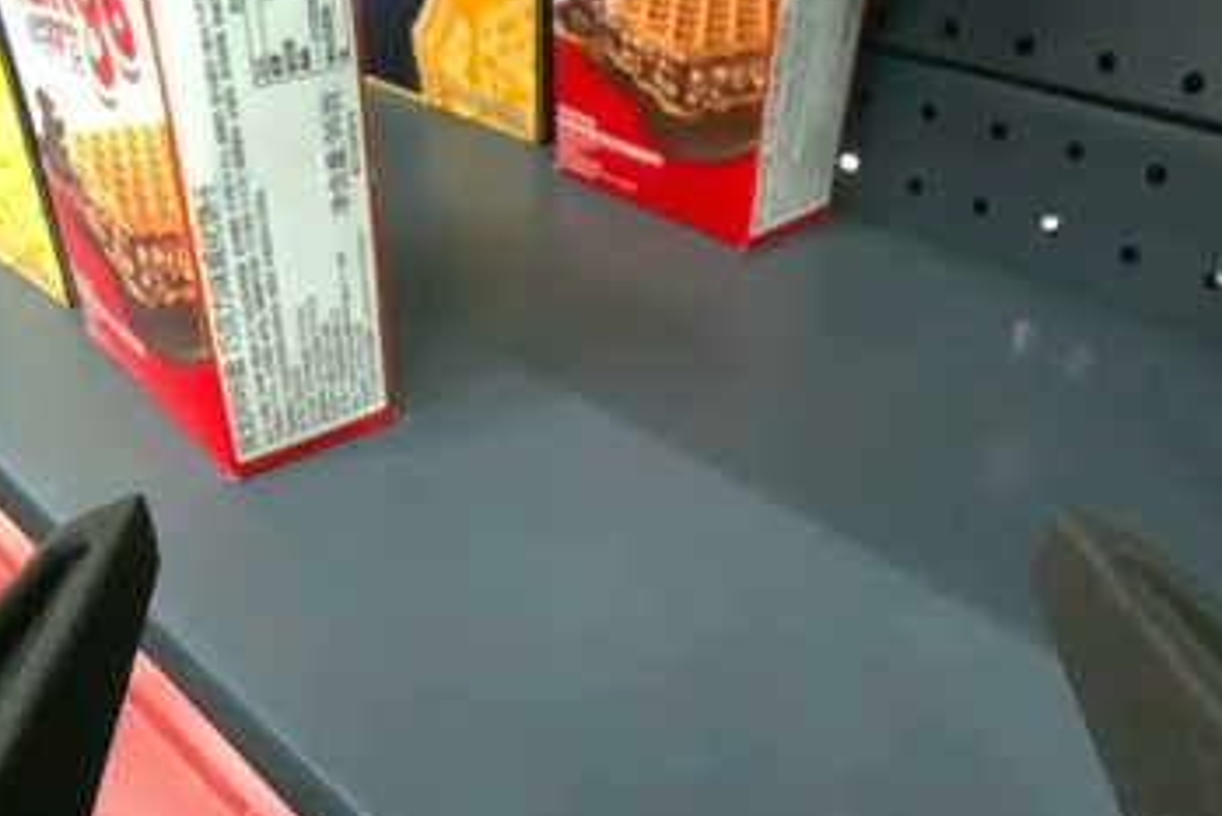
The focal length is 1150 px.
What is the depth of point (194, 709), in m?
0.250
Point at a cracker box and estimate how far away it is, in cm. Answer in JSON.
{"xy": [709, 29], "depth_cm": 38.5}
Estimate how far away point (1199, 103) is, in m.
0.346
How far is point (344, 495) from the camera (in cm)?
30.0
